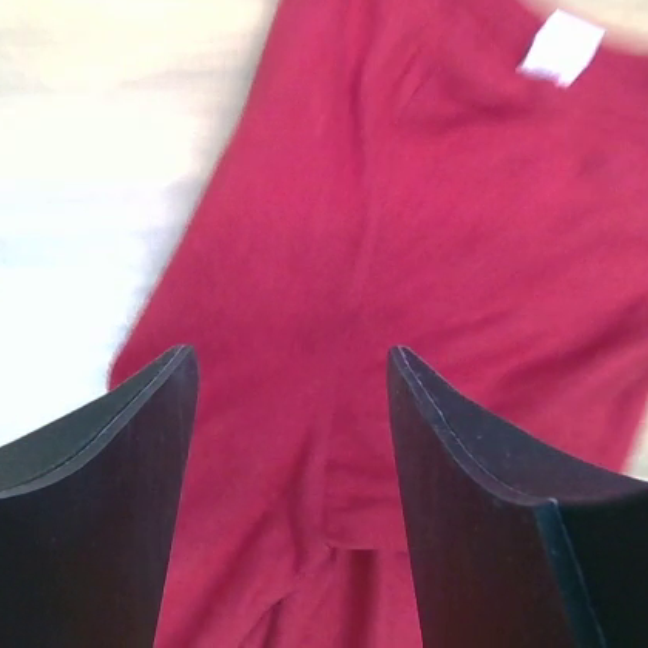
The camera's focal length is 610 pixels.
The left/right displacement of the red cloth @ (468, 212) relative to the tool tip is 3.0 inches right.
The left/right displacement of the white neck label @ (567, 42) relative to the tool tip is 5.0 inches right.
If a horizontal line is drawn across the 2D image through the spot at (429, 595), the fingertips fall above it.
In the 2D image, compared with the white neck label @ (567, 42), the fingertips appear lower.
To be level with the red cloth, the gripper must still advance 4.6 inches.
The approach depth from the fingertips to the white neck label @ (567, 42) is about 7.6 inches.
